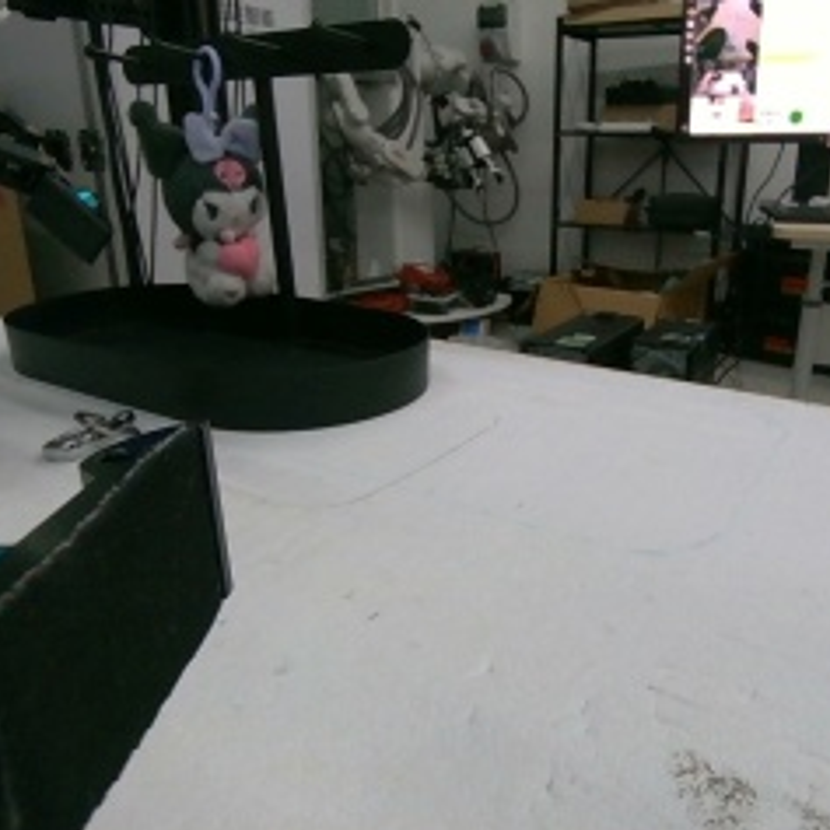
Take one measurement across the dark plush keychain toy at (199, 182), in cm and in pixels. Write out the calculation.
Actual span ≈ 6.0 cm
Opposite edges: (164, 195), (257, 163)
Apparent span = √((257 − 164)² + (195 − 163)²) = 98 px
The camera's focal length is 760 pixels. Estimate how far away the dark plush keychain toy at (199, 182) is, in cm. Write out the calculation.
Depth = focal length × actual span ÷ apparent span = 760 × 6.0 ÷ 98 = 46.5 cm
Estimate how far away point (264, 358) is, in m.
0.495
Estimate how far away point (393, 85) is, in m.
2.853
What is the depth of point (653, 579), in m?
0.250
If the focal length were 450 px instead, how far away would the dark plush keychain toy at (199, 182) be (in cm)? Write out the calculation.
Depth = focal length × actual span ÷ apparent span = 450 × 6.0 ÷ 98 = 27.6 cm
